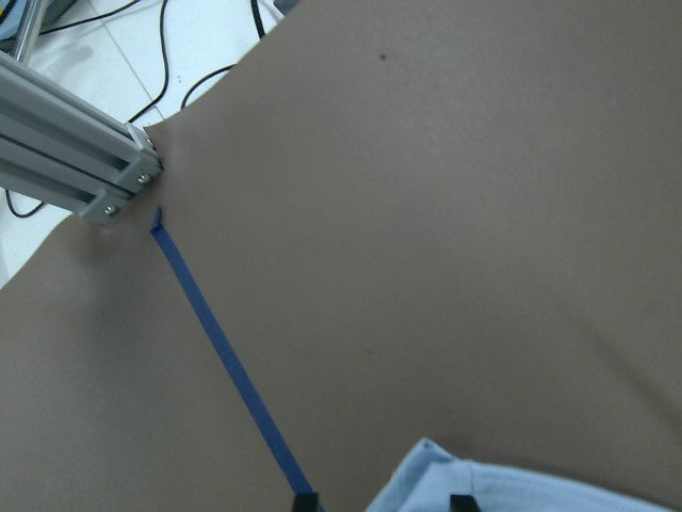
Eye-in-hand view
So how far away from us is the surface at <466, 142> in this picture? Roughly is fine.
Approximately 275 millimetres.

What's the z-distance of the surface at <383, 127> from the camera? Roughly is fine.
Approximately 295 millimetres.

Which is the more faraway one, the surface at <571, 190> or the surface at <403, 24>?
The surface at <403, 24>.

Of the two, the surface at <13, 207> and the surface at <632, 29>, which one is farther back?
The surface at <13, 207>.

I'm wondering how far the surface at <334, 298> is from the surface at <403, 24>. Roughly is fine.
Approximately 175 millimetres.

